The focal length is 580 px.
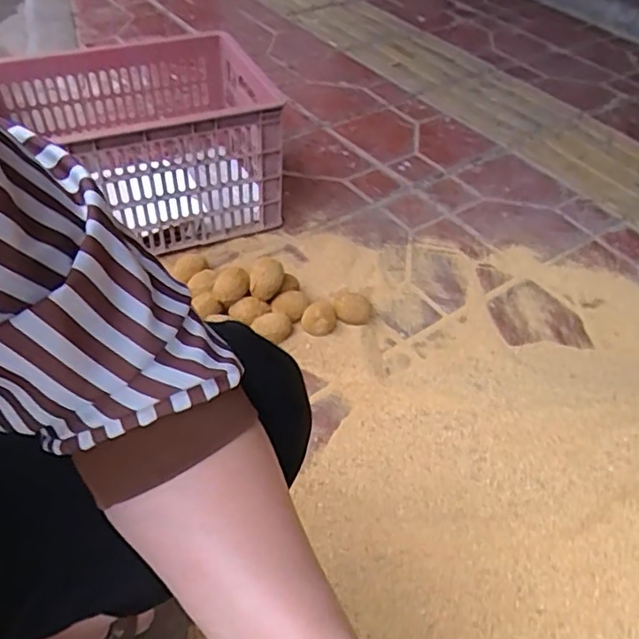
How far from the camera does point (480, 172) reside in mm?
1234

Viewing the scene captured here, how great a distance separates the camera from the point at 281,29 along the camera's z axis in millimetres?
1785

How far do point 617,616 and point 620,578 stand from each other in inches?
1.23

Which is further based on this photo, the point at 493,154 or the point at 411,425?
the point at 493,154

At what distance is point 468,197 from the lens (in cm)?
117.3

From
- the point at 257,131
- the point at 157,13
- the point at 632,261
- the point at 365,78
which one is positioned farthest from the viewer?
the point at 157,13

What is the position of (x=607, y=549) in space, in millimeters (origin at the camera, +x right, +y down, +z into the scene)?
(261, 208, 530)

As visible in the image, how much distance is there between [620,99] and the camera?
1.457 m

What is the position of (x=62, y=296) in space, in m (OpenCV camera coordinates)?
(-0.100, -0.009, 0.228)

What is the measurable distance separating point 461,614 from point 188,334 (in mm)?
440

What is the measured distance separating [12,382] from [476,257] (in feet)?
3.034

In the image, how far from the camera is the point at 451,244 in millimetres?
1067

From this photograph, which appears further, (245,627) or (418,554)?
(418,554)

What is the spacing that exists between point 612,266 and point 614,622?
0.726 metres

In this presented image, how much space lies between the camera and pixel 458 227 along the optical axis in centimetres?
110.4

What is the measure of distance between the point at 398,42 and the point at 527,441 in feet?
4.647

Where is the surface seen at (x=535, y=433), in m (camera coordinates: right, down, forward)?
(0.243, 0.128, 0.656)

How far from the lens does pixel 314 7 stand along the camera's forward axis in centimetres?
196.6

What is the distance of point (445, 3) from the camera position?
6.379 ft

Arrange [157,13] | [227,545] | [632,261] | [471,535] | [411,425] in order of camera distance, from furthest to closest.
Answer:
[157,13]
[632,261]
[411,425]
[471,535]
[227,545]

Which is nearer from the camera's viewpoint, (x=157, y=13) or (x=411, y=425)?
(x=411, y=425)

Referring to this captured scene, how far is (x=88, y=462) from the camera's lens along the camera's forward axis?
0.889 feet

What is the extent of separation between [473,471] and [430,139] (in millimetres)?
867
